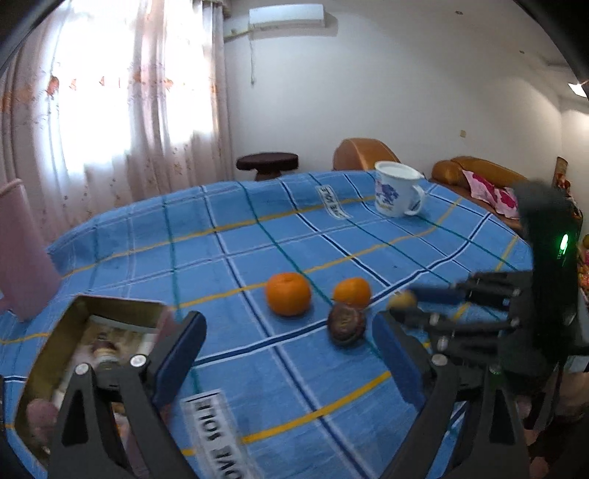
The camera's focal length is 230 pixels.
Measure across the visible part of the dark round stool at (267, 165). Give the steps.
Physical size ≈ 57.3 cm
Opposite edges: (236, 167), (298, 165)
Size in pixels = √((298 − 236)² + (167 − 165)²) = 62 px
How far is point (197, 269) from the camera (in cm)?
28.7
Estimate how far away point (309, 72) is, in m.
1.830
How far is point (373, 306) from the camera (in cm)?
22.7
